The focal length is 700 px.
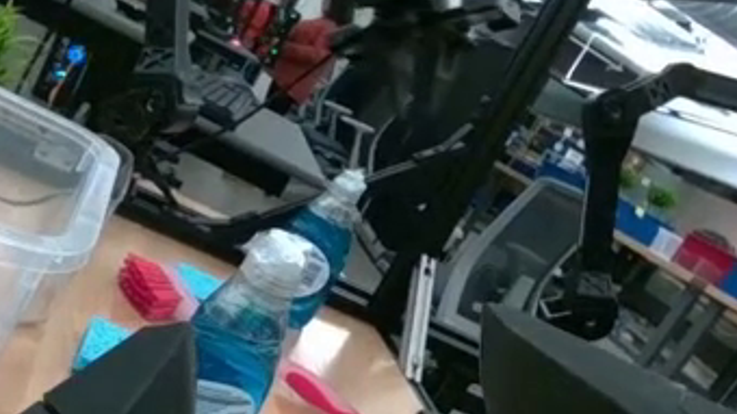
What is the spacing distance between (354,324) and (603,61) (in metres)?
4.965

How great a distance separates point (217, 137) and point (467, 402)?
57.6 cm

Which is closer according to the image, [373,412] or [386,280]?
[373,412]

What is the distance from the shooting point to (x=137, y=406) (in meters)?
0.073

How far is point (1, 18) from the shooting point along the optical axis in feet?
1.974

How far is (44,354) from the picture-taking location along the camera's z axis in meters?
0.428

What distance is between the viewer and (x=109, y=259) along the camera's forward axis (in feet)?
2.017

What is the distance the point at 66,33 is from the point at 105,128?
43.3 centimetres

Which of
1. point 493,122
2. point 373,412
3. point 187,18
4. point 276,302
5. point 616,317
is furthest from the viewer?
point 616,317

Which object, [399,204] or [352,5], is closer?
[352,5]

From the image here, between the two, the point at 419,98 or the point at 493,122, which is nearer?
the point at 419,98

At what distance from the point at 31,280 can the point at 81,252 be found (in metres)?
0.019

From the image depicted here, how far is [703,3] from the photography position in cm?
508.5

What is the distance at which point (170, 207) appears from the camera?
0.778 m

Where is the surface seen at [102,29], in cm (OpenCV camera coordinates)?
(-41.3, -27.7, 104.6)

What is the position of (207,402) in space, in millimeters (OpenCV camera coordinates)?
(-79, 96, 337)

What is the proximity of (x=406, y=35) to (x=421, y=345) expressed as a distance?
1.125 ft

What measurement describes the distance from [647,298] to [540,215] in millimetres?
1661

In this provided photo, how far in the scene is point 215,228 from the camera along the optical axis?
0.777 metres

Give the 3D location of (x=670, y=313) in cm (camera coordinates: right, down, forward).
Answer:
(167.9, 59.9, 422.7)

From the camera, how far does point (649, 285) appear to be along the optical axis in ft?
14.334

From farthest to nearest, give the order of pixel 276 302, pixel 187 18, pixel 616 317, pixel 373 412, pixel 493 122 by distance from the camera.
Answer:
pixel 616 317 > pixel 493 122 > pixel 187 18 > pixel 373 412 > pixel 276 302

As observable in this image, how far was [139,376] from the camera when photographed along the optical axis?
79 millimetres
